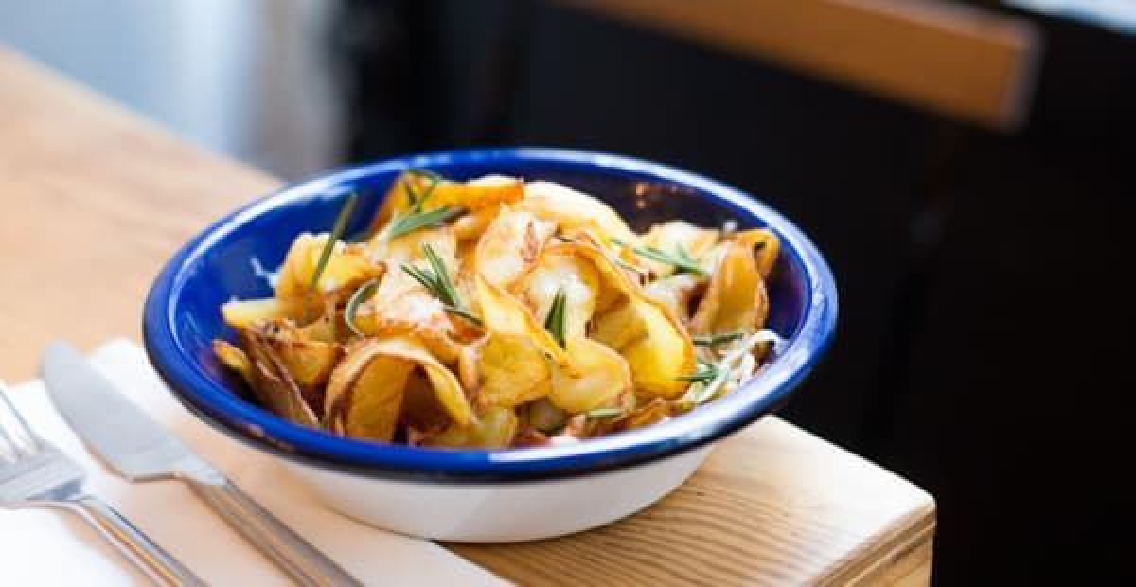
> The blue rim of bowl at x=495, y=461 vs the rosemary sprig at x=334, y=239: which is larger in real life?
The blue rim of bowl is larger.
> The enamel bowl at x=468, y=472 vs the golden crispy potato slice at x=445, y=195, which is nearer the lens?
The enamel bowl.
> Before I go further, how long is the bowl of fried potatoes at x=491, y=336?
Looks like 0.202 metres.
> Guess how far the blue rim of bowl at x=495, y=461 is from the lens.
That's 0.536 metres.
